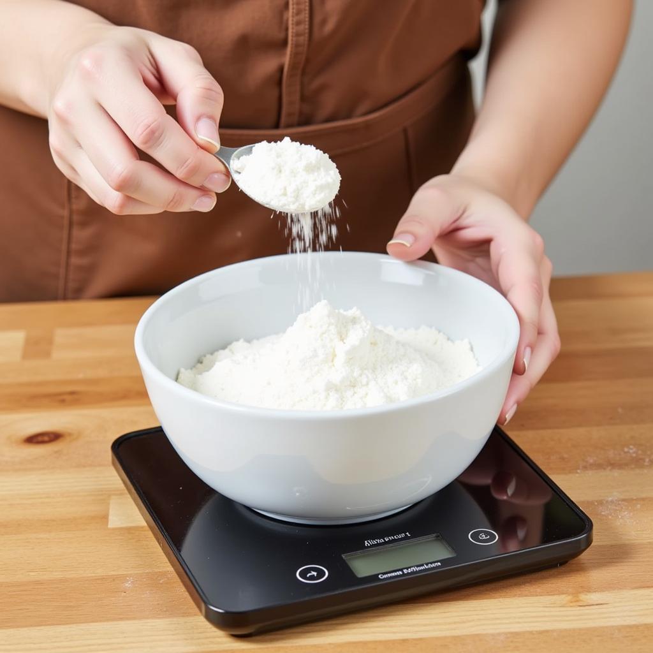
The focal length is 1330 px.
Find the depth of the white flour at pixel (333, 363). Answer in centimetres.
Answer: Approximately 67.8 centimetres.
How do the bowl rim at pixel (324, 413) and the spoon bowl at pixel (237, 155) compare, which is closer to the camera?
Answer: The bowl rim.
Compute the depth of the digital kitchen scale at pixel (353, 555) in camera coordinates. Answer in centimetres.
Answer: Approximately 63.9 centimetres.
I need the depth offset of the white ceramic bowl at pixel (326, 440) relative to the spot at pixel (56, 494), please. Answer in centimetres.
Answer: Approximately -10.7 centimetres.
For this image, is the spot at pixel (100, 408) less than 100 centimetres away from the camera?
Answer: Yes.
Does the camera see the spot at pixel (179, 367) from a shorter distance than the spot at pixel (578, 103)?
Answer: Yes.
